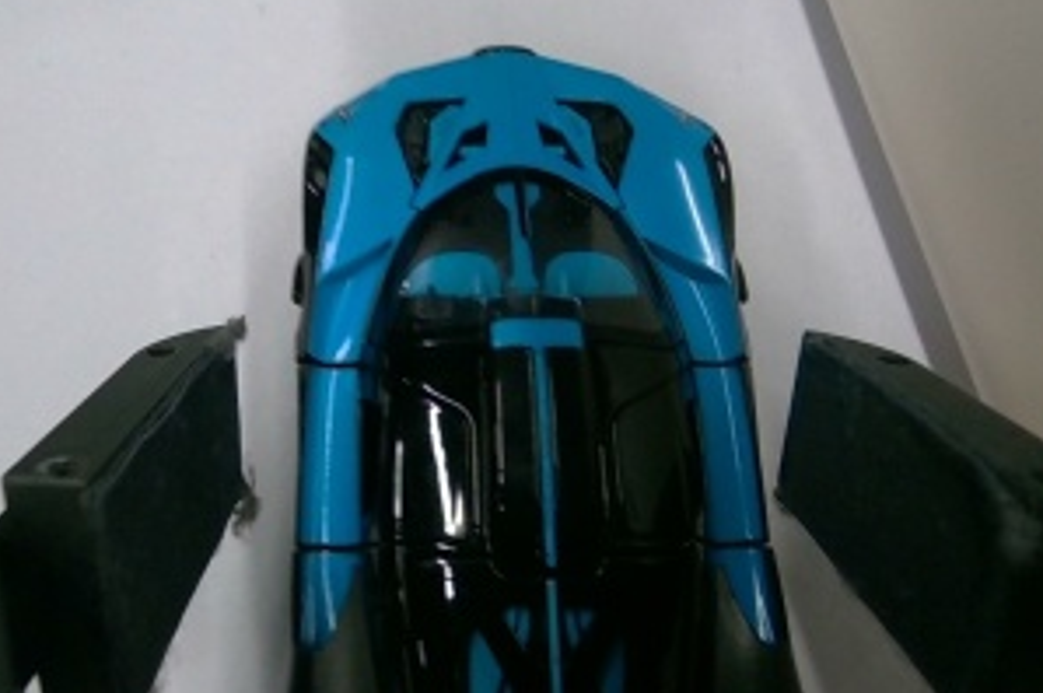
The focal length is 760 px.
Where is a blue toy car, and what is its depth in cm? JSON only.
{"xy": [537, 575], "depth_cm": 7.9}
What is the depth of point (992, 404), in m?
0.13
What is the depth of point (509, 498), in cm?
8.4
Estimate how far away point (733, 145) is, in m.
0.15
